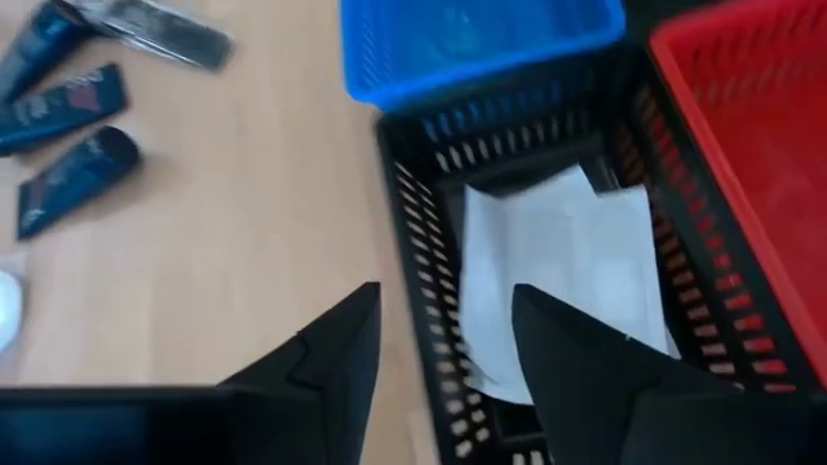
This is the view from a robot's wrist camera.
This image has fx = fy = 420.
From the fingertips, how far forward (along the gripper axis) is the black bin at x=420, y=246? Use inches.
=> 2.6 inches
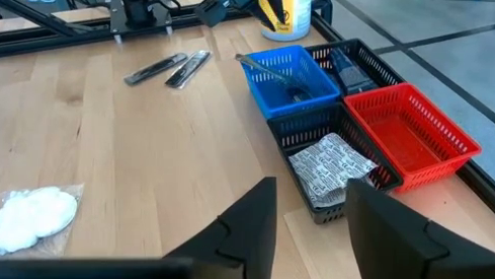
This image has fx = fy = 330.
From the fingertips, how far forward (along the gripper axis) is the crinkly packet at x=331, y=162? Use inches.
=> 11.1 inches
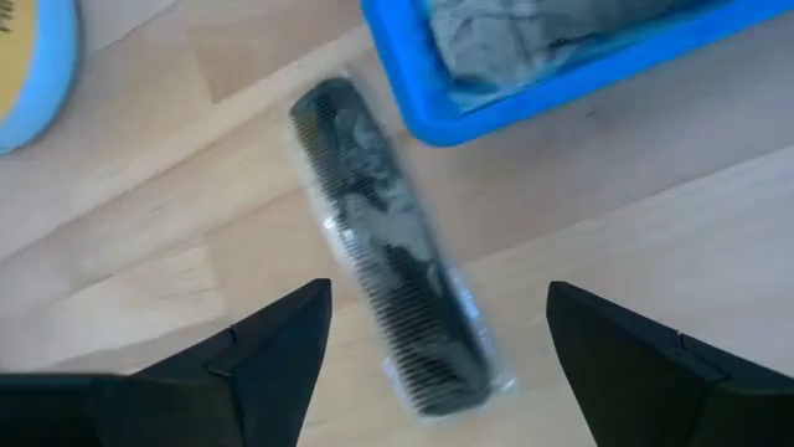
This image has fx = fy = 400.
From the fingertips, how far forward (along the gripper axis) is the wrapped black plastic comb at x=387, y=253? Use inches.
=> 1.4 inches
